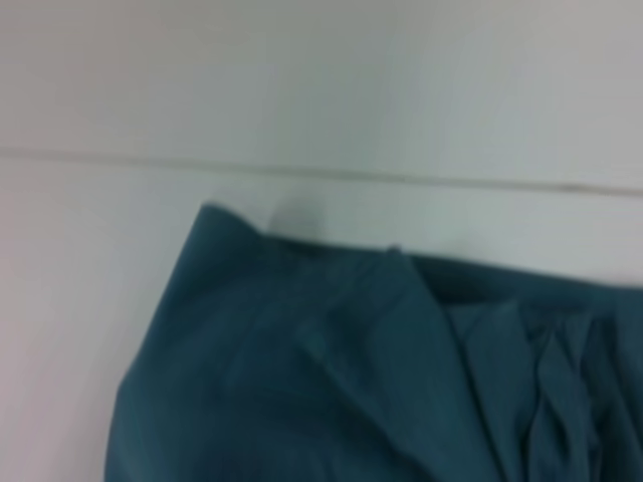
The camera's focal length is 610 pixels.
**Question:** Can you tell how far the spot at pixel (102, 356) is from the camera?
**Answer:** 42cm.

**Question:** Which of the two, the spot at pixel (279, 35) or the spot at pixel (427, 275), is further from the camera?
**Answer:** The spot at pixel (279, 35).

**Question:** Compute the depth of the spot at pixel (613, 121) in camera coordinates.
**Answer:** 36cm.

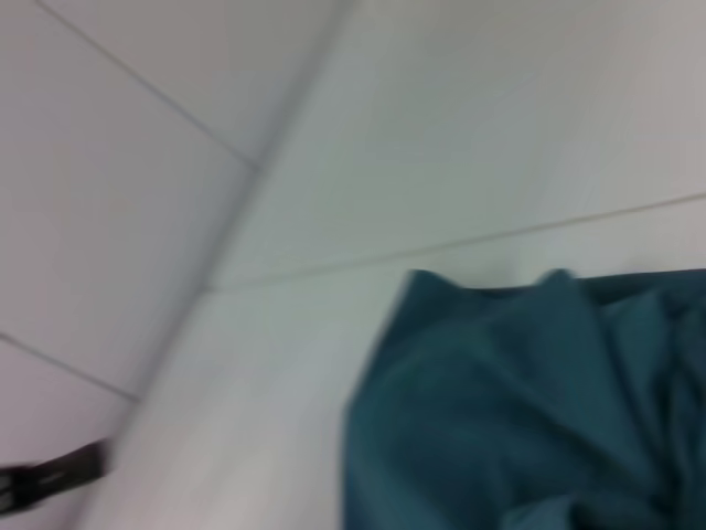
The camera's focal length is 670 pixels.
**Question:** Can you tell how far the spot at pixel (239, 152) is from the camera?
**Answer:** 102cm.

**Question:** Which of the two, the spot at pixel (442, 199) or the spot at pixel (158, 350), is further from the camera?
**Answer:** The spot at pixel (158, 350).

**Question:** Compute the depth of the spot at pixel (246, 245) in camera coordinates.
**Answer:** 86cm.

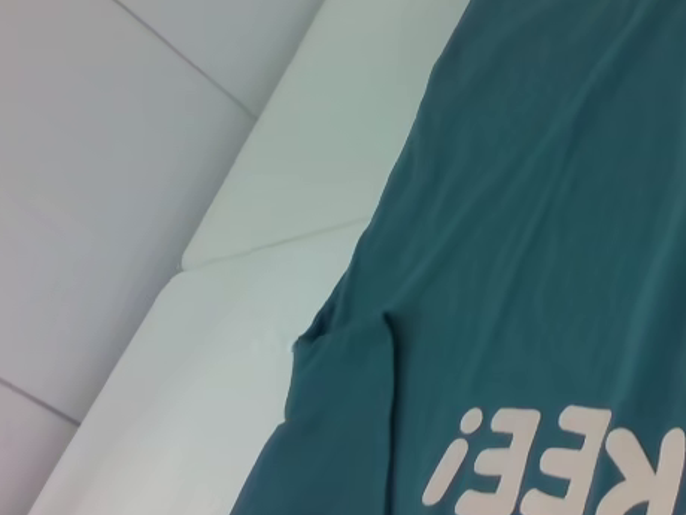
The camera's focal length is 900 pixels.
**Question:** Can you tell how far the spot at pixel (454, 197) is from the camera?
**Answer:** 57cm.

**Question:** Which of the two, the spot at pixel (522, 417) or the spot at pixel (197, 182), is further from the camera?
**Answer:** The spot at pixel (197, 182).

**Question:** Compute the depth of the spot at pixel (525, 187) in camera coordinates.
**Answer:** 51cm.

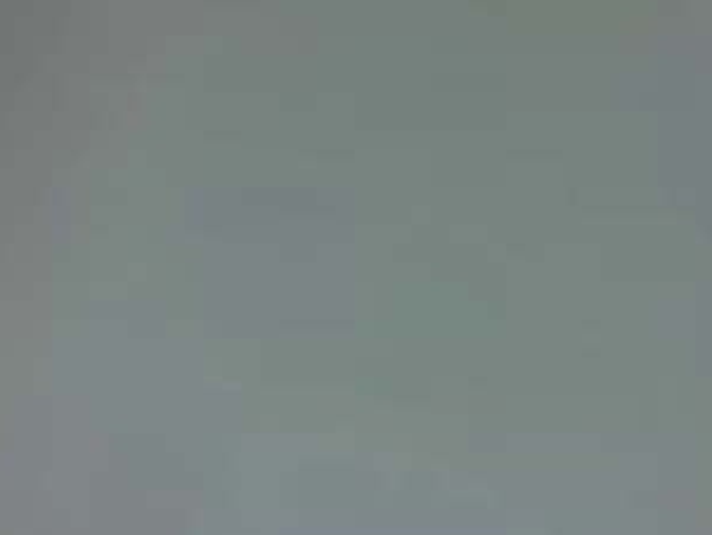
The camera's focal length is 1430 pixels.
**Question:** Can you tell how far the spot at pixel (301, 353) is from the camera?
**Answer:** 42cm.

**Question:** Which of the two, the spot at pixel (5, 178) or the spot at pixel (507, 443), is further from the camera?
**Answer:** The spot at pixel (5, 178).

**Question:** Compute the depth of the spot at pixel (571, 503) in camera coordinates.
**Answer:** 36cm.

